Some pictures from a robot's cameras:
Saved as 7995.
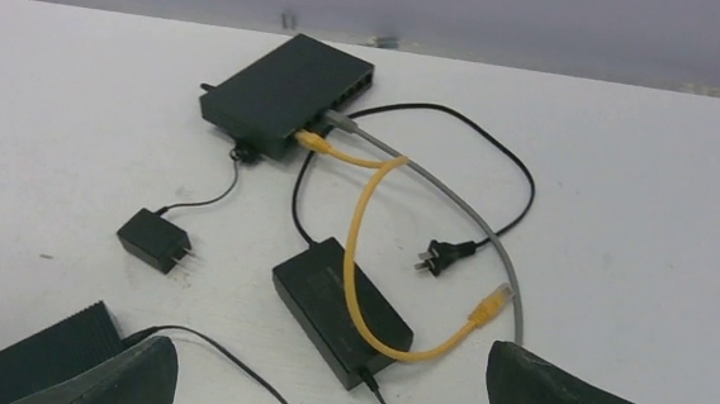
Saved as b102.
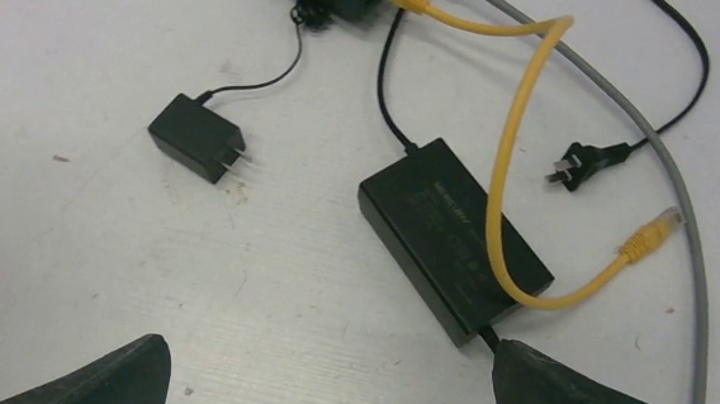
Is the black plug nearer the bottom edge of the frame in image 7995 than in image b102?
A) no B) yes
B) yes
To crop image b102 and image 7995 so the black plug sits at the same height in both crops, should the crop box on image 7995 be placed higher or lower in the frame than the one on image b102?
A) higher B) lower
B) lower
